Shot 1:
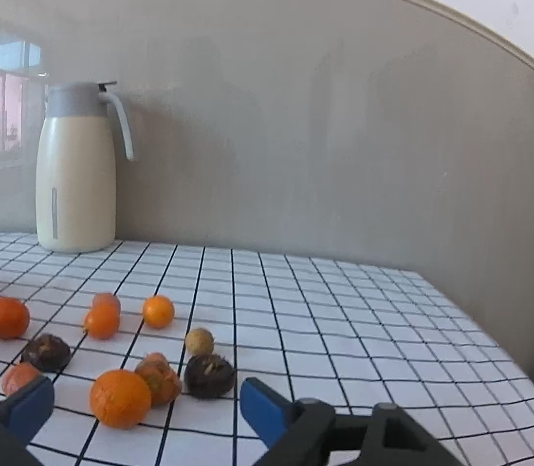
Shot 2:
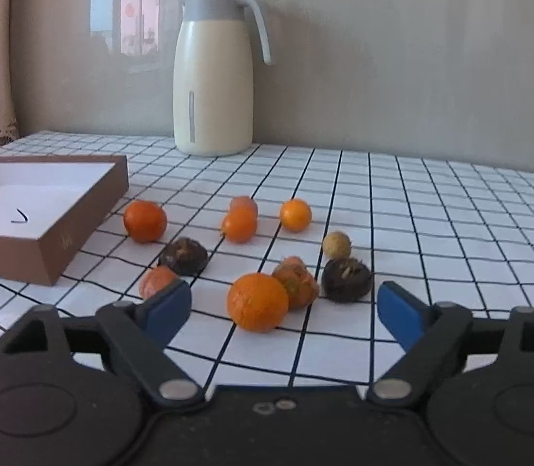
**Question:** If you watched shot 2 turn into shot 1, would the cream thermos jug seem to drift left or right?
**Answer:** left

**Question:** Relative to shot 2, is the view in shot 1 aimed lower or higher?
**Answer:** higher

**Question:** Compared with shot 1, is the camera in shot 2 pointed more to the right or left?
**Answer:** left

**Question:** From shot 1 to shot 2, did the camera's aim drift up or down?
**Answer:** down

